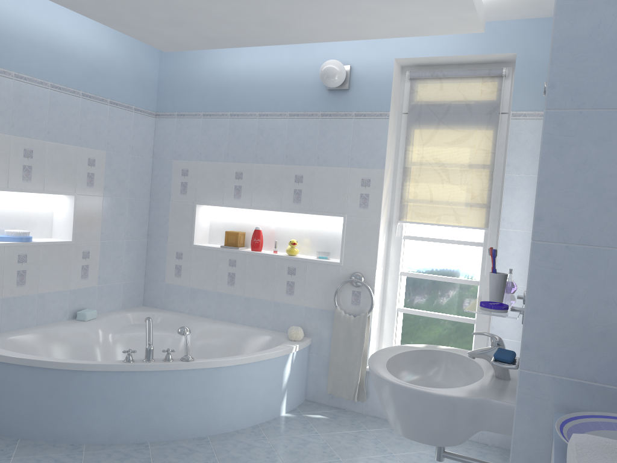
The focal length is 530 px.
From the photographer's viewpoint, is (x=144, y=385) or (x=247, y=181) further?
(x=247, y=181)

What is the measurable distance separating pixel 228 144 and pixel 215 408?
1953 mm

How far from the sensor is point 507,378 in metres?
1.81

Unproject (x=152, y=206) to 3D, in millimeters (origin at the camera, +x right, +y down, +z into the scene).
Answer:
(-1282, -206, 4398)

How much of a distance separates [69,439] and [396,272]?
225 centimetres

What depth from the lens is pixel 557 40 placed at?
1.34 meters

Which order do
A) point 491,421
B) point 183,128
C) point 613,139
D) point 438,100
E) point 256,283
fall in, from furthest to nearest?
point 183,128, point 256,283, point 438,100, point 491,421, point 613,139

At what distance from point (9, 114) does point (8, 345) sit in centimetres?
140

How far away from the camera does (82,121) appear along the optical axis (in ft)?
12.2

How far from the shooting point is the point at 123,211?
4151 millimetres

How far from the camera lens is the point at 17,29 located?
3.22 metres

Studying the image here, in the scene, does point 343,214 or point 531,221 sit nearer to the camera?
point 531,221

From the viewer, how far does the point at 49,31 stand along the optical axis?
342 cm

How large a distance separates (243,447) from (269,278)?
1.28 meters

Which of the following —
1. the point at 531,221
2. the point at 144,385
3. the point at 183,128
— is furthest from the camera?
the point at 183,128

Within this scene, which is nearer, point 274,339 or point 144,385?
point 144,385

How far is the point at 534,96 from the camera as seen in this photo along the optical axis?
318 cm

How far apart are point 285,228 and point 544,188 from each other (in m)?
2.86

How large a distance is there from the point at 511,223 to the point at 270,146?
69.2 inches

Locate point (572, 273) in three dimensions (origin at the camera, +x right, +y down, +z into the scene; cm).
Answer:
(66, 10, 133)

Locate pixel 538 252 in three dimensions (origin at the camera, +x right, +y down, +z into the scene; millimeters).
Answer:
(585, 53, 1360)

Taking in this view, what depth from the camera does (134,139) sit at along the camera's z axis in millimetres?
4181

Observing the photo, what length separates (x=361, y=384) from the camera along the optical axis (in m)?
3.61
